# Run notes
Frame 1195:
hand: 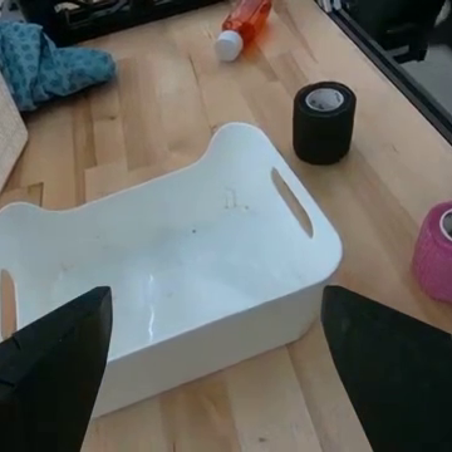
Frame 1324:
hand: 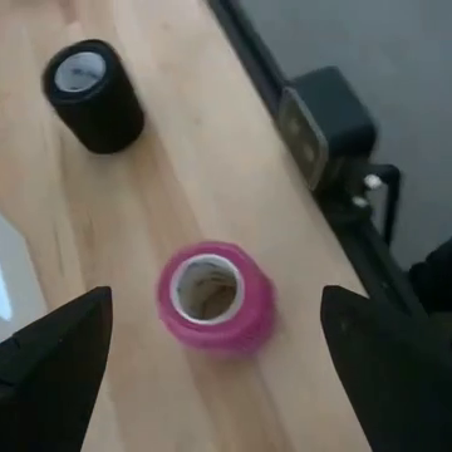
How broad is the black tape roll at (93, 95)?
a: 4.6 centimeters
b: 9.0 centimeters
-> a: 4.6 centimeters
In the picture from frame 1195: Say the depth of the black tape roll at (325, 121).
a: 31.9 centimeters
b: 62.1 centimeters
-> a: 31.9 centimeters
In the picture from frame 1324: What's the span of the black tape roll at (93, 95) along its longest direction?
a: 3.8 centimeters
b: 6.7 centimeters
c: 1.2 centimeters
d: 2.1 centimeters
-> b: 6.7 centimeters
